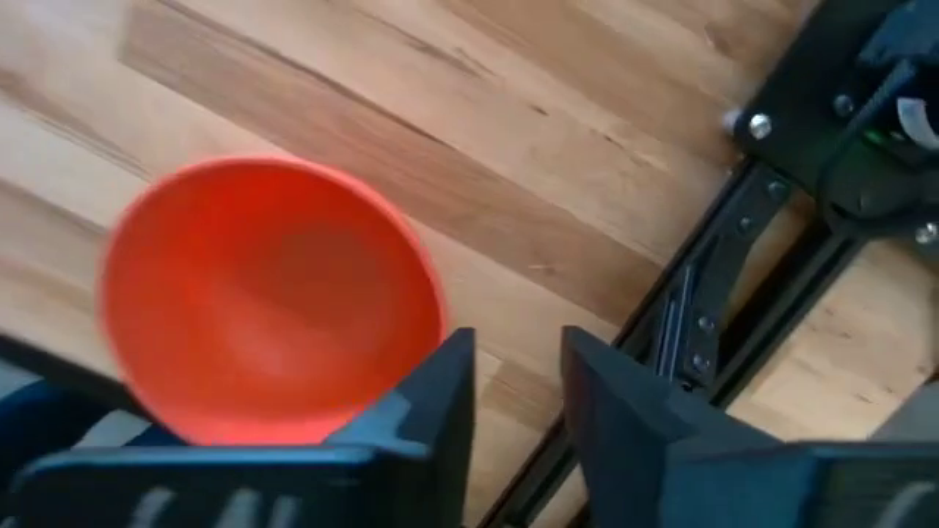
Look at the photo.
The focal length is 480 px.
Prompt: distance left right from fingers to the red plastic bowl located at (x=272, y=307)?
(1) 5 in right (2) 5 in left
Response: 2

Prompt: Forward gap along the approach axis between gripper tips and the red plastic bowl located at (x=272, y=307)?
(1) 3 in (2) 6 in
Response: 2

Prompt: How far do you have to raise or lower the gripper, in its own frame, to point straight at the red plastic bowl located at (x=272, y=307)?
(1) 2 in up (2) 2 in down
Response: 2

